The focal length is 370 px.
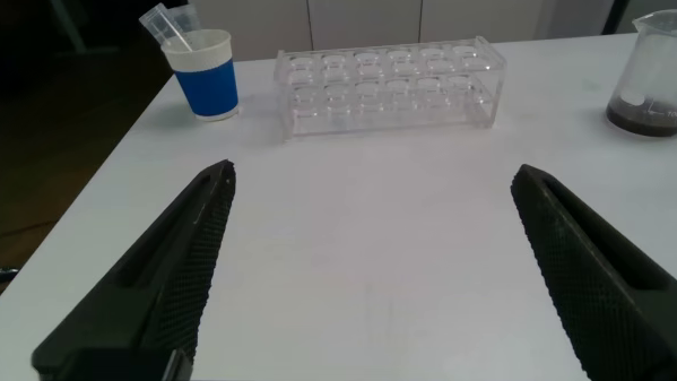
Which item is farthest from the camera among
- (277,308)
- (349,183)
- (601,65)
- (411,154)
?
(601,65)

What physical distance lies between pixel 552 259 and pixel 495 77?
330 mm

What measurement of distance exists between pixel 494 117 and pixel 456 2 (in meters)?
0.979

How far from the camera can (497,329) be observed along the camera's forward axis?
23.2cm

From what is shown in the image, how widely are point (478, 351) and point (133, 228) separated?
0.964ft

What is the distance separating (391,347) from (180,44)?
0.397 metres

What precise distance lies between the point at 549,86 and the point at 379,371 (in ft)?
1.408

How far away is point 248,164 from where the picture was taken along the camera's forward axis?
386 millimetres

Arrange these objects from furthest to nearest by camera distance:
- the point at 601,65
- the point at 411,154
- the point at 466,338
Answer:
the point at 601,65 > the point at 411,154 > the point at 466,338

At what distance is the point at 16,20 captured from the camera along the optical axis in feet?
8.260

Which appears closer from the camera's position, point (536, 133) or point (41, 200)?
point (536, 133)

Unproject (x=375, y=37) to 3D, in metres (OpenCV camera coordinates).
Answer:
(0.138, -0.567, 1.350)

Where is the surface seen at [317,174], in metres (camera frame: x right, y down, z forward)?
(-0.021, -0.016, 0.364)

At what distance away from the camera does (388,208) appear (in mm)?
322

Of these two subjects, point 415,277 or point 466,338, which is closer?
point 466,338

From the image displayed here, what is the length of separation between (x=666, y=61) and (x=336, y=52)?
0.317 metres

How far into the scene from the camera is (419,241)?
0.956ft

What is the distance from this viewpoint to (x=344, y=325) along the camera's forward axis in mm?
242

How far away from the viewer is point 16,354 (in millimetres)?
243

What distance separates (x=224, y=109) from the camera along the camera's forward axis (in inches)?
17.80

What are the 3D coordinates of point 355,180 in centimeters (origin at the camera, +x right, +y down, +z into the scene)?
(1.6, -1.0, 35.4)

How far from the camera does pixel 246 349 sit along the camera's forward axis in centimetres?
23.4

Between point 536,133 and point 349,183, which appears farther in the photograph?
point 536,133
